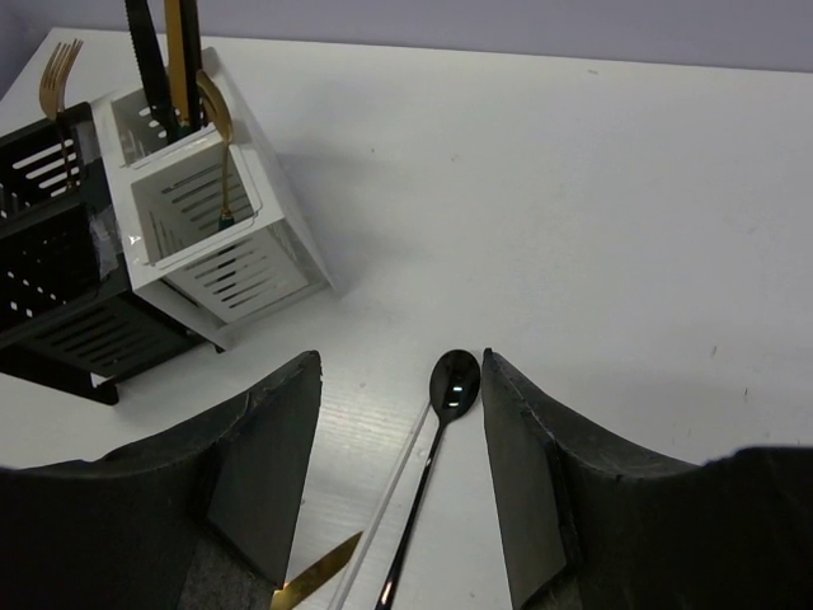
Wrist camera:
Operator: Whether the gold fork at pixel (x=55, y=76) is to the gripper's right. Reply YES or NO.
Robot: NO.
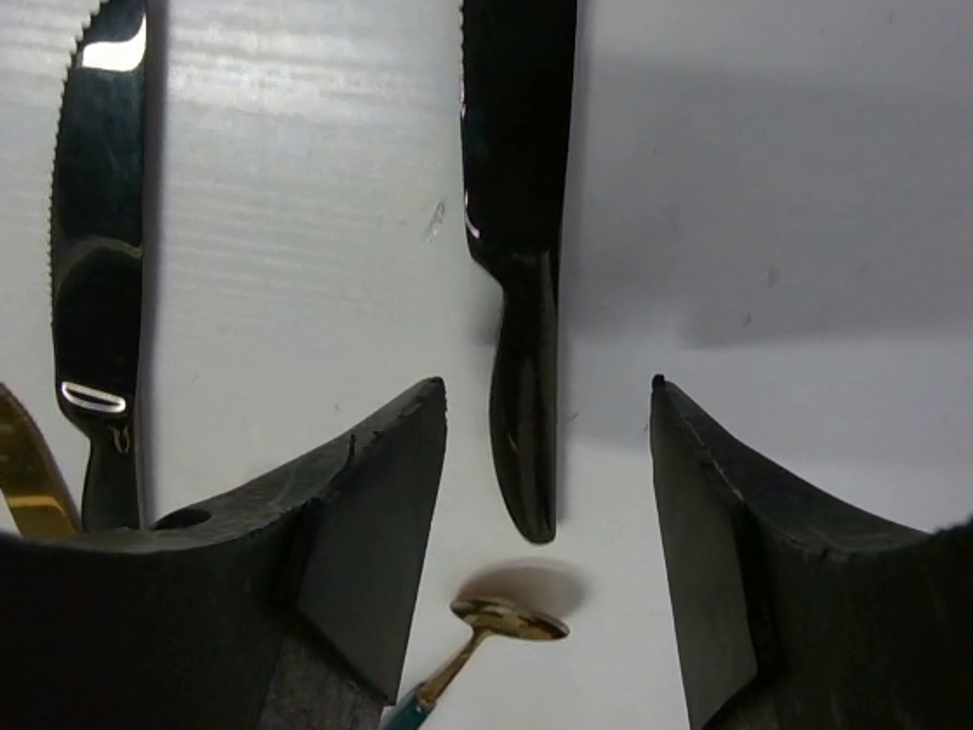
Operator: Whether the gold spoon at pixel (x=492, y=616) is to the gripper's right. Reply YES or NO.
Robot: NO.
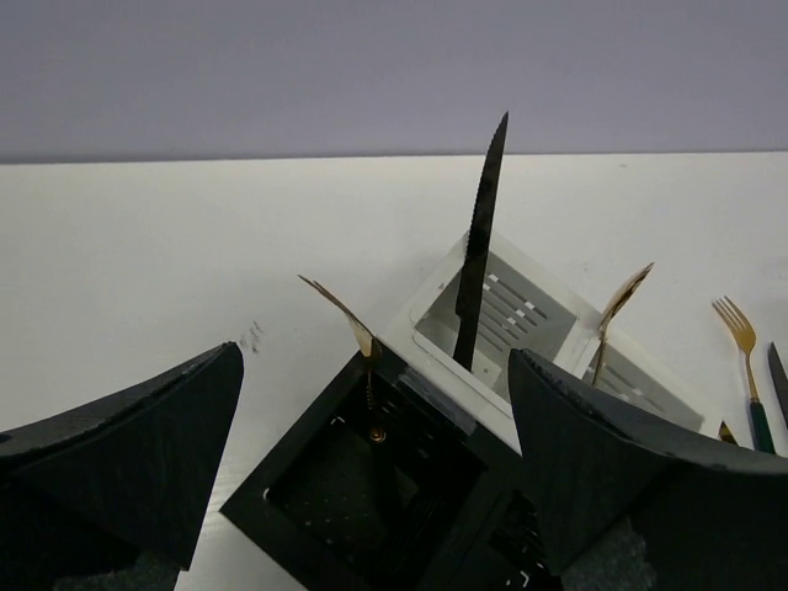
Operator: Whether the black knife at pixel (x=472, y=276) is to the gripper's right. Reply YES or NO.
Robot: YES.
